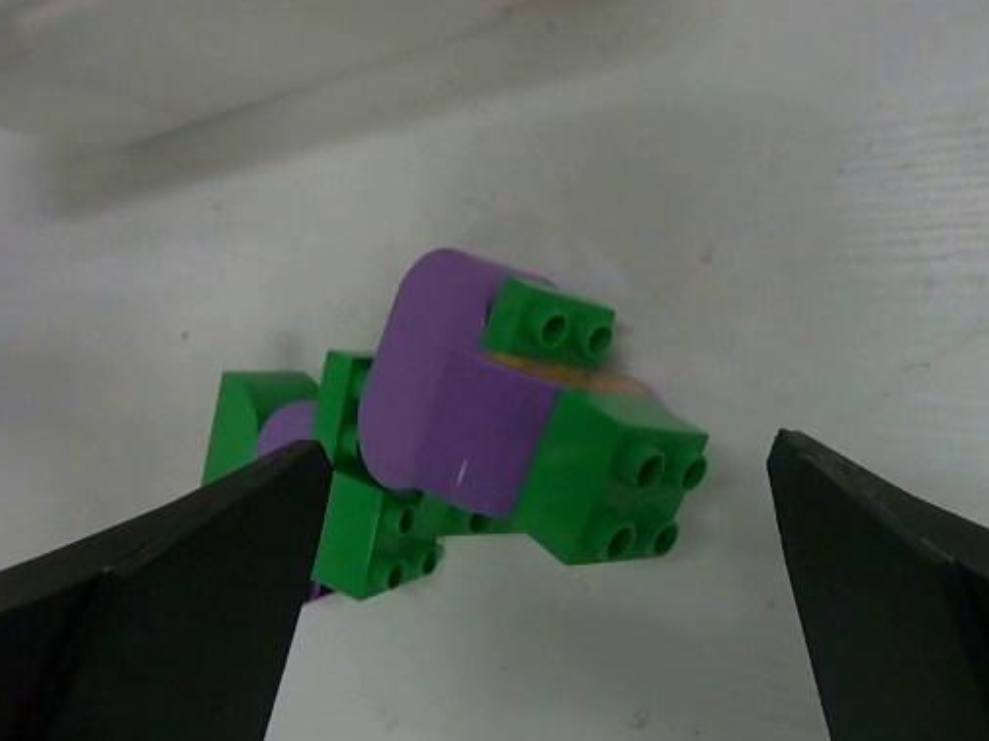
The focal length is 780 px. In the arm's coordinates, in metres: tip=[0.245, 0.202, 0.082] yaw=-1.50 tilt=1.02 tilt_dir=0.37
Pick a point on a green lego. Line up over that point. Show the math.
Green lego: pixel (620, 474)
Where the gripper would land: (570, 449)
Error right in the picture ≈ 0.011 m
Error up in the picture ≈ -0.006 m
Picture right, in the arm's axes = (cos(yaw), sin(yaw)) = (cos(-1.50), sin(-1.50)) = (0.071, -0.997)
Picture up, in the arm's axes = (-sin(yaw), cos(yaw)) = (0.997, 0.071)
Move = error right × picture right + error up × picture up = 0.011 × (0.071, -0.997) + (-0.006) × (0.997, 0.071) = (-0.005, -0.011) m
Target = tip + move = (0.245, 0.202) + (-0.005, -0.011) = (0.240, 0.191) m
Length of the move = √((-0.005)² + (-0.011)²) = 0.012 m
Lined up to begin with (within 0.02 m)? 0.012 < 0.02, so yes
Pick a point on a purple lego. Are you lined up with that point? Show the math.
Purple lego: pixel (456, 393)
Where the gripper would land: (570, 449)
Error right in the picture ≈ -0.023 m
Error up in the picture ≈ 0.012 m
Picture right, in the arm's axes = (cos(yaw), sin(yaw)) = (cos(-1.50), sin(-1.50)) = (0.071, -0.997)
Picture up, in the arm's axes = (-sin(yaw), cos(yaw)) = (0.997, 0.071)
Move = error right × picture right + error up × picture up = -0.023 × (0.071, -0.997) + 0.012 × (0.997, 0.071) = (0.010, 0.024) m
Target = tip + move = (0.245, 0.202) + (0.010, 0.024) = (0.255, 0.226) m
Length of the move = √(0.010² + 0.024²) = 0.026 m
Lined up (within 0.02 m)? 0.026 ≥ 0.02, so no
